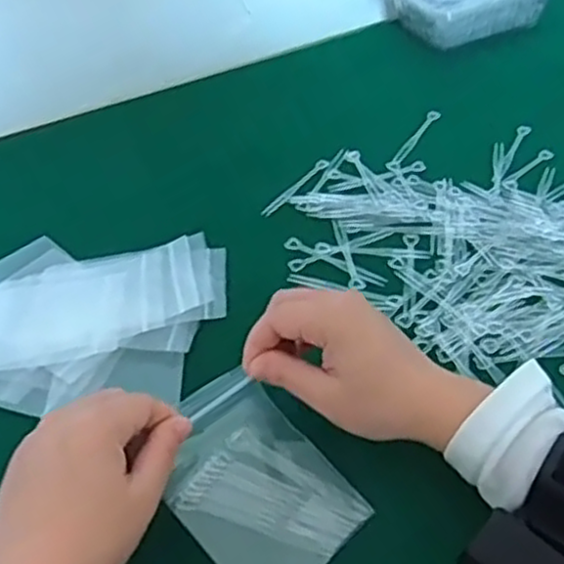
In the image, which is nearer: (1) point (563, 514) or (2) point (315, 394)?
(1) point (563, 514)

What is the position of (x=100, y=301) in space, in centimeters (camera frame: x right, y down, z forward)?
(-12.4, 1.3, 52.5)

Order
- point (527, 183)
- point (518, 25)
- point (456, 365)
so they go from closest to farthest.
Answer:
1. point (456, 365)
2. point (527, 183)
3. point (518, 25)

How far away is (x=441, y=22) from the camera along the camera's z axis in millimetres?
700

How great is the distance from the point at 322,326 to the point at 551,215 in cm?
25.6

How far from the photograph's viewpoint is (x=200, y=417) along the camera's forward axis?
1.417 ft

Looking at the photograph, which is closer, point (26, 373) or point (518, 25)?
point (26, 373)

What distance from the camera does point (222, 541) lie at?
393 mm

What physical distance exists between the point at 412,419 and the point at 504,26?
1.685 feet

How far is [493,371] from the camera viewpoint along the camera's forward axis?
0.464 metres

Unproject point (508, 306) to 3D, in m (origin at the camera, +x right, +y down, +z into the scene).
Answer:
(0.156, 0.017, 0.496)

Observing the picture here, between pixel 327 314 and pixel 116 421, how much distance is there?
0.392 feet

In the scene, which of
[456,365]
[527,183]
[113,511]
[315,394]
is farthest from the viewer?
[527,183]

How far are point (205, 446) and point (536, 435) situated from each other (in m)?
0.179

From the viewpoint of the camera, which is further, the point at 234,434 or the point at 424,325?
the point at 424,325

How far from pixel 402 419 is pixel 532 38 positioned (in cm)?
53.4

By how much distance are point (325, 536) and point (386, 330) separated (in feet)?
0.377

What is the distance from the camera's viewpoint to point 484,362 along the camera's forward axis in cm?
46.9

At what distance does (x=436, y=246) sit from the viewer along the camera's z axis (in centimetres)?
54.7

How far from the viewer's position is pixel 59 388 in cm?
48.5

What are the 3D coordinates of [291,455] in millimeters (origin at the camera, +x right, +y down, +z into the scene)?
(6, 98, 422)

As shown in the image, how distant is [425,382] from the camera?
0.398 meters

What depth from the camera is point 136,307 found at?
1.686 ft
